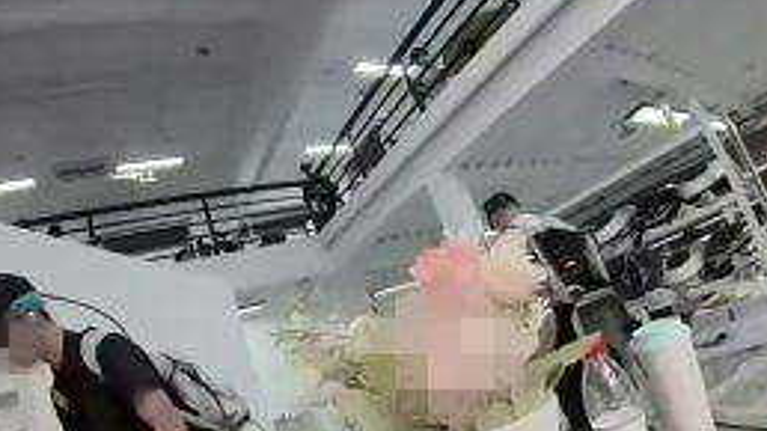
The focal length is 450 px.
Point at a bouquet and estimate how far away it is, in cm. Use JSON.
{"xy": [462, 361], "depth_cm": 23.0}
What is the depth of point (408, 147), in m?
4.084
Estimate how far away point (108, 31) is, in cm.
523.3
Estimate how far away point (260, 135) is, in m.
7.612
